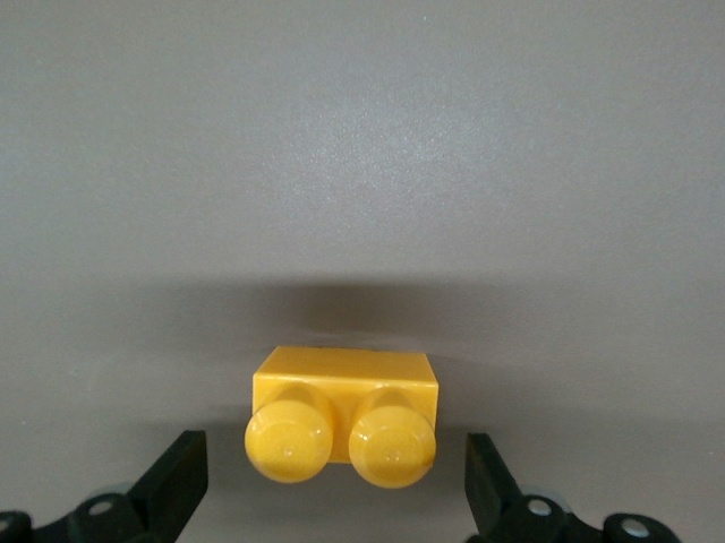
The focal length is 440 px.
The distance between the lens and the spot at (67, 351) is 181 mm.
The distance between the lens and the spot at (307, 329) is 180 mm.
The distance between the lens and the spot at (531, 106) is 172 mm.
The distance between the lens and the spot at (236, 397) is 183 mm.
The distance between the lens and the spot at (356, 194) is 175 mm.
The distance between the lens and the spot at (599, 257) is 177 mm.
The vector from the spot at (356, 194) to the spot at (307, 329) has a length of 59 mm.
